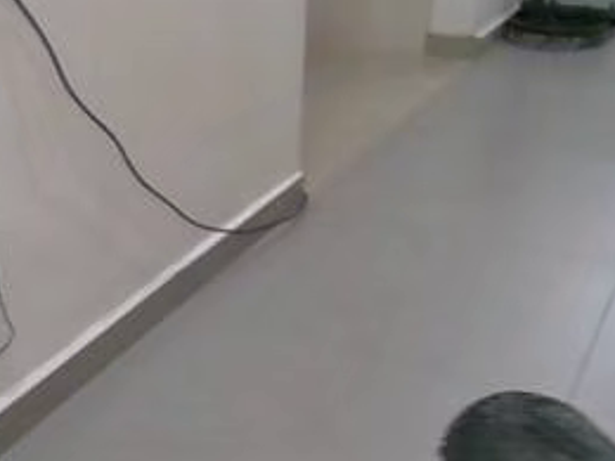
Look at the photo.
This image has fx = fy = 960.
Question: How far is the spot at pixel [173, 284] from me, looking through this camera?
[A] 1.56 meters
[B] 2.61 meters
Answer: [A] 1.56 meters

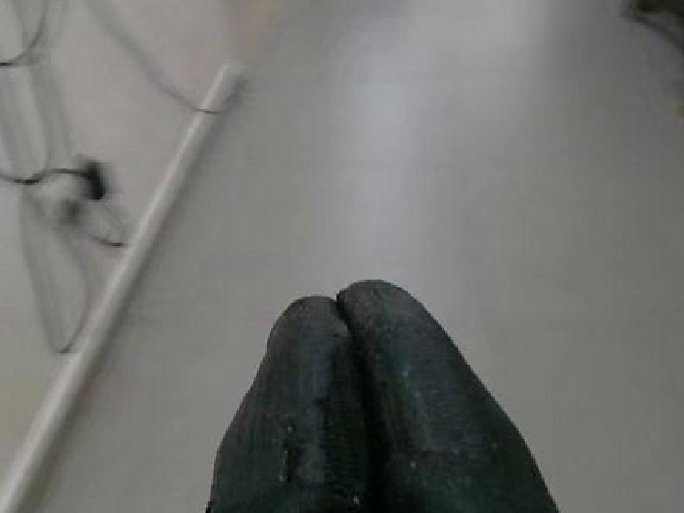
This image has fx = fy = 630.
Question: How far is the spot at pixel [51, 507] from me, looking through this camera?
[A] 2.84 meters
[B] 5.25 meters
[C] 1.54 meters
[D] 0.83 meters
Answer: [D] 0.83 meters

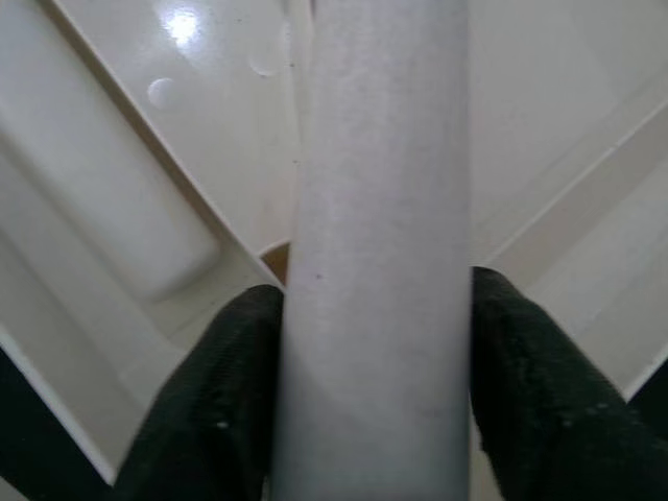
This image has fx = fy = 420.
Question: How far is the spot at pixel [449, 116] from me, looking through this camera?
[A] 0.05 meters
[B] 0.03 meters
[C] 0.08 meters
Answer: [C] 0.08 meters

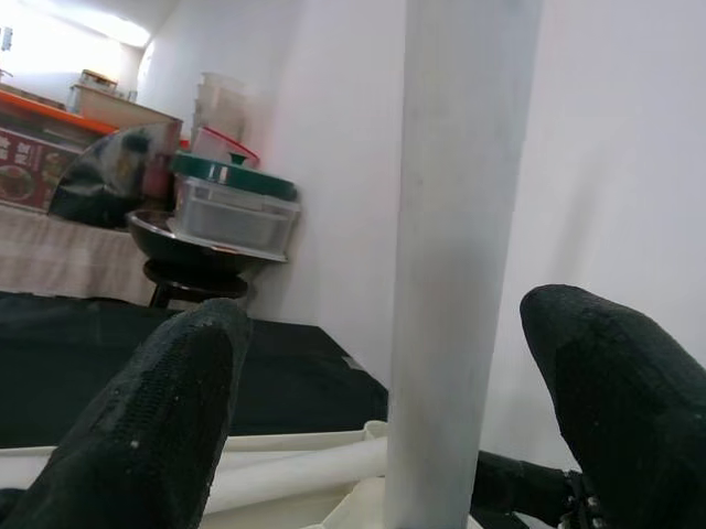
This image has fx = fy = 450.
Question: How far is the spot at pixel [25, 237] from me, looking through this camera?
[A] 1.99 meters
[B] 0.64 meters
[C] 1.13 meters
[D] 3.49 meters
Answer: [C] 1.13 meters

